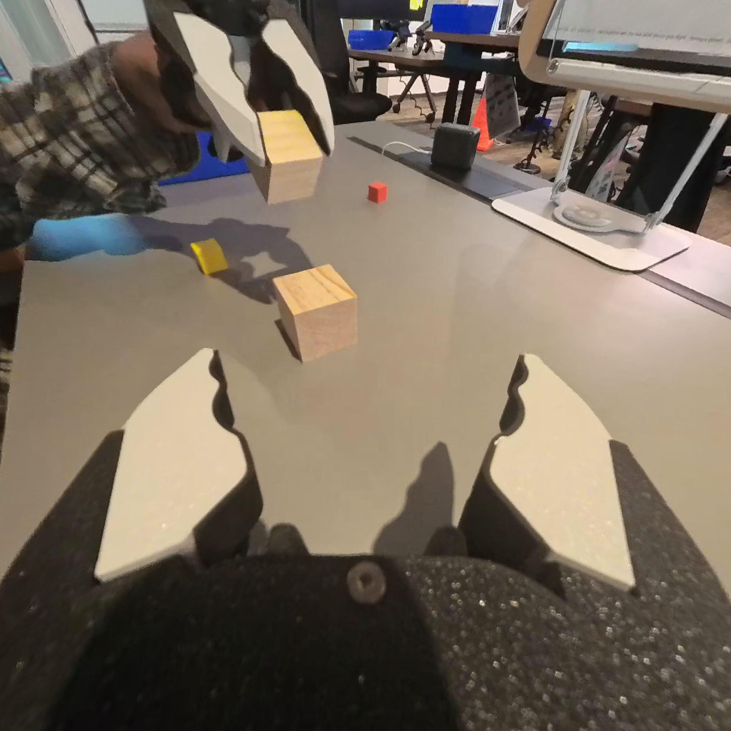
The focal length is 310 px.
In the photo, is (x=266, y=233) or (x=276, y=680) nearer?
(x=276, y=680)

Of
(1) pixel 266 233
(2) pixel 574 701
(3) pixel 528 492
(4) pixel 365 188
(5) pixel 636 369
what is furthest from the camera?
(4) pixel 365 188

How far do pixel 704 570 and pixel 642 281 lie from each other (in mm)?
406

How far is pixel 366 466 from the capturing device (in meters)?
0.201

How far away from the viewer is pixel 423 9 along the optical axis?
3513 millimetres

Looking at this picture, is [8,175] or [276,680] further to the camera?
[8,175]

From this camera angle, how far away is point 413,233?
41.5cm

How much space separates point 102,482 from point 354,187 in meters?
0.558

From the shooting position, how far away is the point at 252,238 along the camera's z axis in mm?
399

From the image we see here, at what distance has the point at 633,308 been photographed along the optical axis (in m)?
0.315

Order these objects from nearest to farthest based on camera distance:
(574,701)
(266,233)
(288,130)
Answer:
1. (574,701)
2. (288,130)
3. (266,233)

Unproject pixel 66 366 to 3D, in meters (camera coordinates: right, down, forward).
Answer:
(-0.238, 0.000, 0.251)

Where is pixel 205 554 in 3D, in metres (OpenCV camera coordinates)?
(-0.031, 0.037, 0.061)

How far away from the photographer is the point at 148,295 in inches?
12.40

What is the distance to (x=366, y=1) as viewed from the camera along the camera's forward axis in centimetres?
326.1

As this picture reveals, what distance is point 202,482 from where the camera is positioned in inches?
2.69

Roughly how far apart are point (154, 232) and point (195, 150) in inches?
5.33

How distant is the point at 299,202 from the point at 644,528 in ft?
1.712

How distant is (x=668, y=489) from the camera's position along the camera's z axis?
7.61 inches

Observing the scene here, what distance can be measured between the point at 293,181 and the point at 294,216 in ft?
0.783

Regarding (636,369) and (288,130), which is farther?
(636,369)

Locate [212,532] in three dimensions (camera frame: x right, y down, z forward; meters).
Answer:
(-0.030, 0.033, 0.061)

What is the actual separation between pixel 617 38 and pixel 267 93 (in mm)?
366
